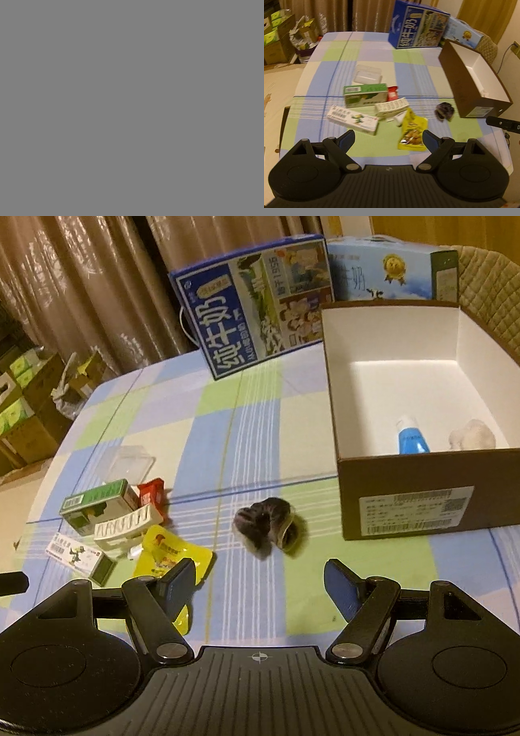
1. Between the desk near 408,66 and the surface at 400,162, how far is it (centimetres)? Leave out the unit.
35.9
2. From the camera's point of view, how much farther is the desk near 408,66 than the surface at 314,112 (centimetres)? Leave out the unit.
18.2
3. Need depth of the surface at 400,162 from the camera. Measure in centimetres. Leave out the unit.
26.8
